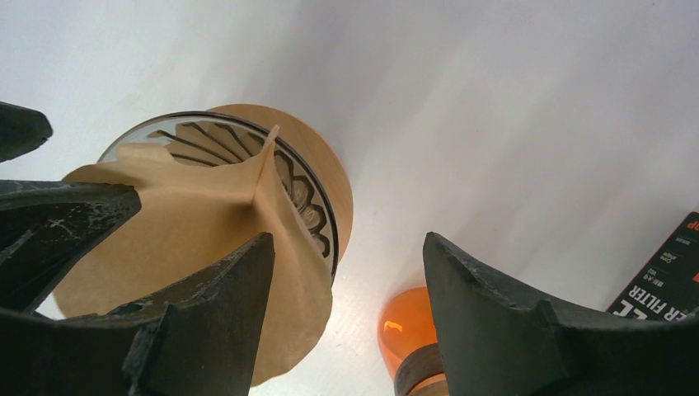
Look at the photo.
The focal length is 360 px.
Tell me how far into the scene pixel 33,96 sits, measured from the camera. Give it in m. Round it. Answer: Depth: 0.30 meters.
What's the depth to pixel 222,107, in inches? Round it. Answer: Approximately 8 inches.
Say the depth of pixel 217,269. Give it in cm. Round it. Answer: Estimated at 10 centimeters.
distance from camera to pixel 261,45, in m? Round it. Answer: Close to 0.28 meters.
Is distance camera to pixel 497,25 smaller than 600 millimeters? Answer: Yep
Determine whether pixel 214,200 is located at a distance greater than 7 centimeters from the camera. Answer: Yep
